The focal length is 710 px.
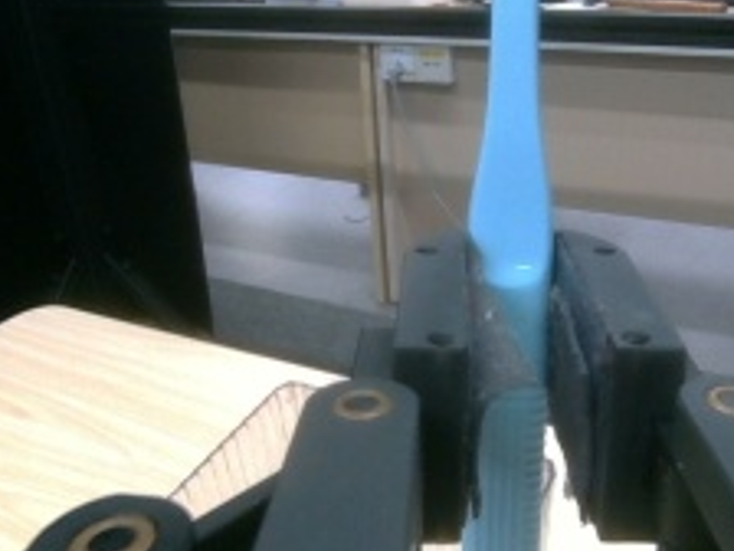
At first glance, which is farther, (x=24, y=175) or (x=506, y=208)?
(x=24, y=175)

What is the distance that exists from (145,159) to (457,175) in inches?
25.79

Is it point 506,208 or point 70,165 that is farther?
point 70,165

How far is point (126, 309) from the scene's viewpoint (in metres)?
1.573

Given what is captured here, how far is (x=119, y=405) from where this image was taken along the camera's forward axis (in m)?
0.469

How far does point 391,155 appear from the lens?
164.5 cm

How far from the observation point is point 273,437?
0.876ft

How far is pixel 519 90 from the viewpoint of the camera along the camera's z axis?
10.0 cm

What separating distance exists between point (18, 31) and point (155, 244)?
0.469 metres

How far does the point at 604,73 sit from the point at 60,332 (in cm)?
106.4

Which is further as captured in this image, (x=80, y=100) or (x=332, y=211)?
(x=332, y=211)

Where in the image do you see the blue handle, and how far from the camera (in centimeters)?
[512, 227], 10.2 centimeters

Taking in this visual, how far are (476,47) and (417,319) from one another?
1444 millimetres

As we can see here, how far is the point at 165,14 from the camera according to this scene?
127.0cm

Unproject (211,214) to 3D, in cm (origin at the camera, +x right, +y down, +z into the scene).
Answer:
(-52.5, -21.2, 251.9)

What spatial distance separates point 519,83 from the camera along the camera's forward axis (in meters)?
0.100

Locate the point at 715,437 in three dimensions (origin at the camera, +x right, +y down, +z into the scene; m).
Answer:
(0.032, 0.015, 0.063)

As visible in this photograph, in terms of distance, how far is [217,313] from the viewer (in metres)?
1.910
